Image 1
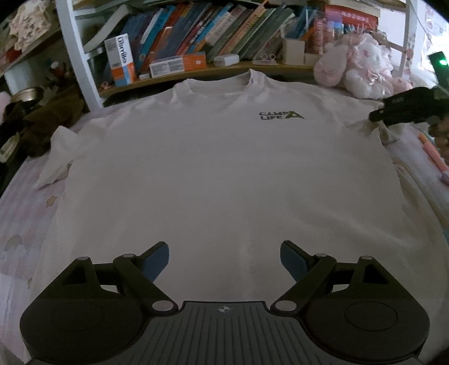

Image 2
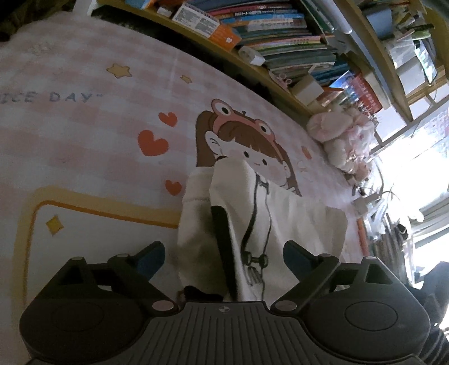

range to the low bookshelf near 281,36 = 380 mm.
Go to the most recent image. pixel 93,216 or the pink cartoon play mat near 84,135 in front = Pixel 93,216.
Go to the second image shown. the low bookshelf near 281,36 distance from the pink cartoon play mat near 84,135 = 467 mm.
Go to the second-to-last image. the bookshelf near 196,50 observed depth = 464 mm.
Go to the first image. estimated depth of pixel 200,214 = 211 mm.
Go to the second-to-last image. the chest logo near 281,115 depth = 334 mm.
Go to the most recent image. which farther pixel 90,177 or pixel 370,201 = Pixel 370,201.
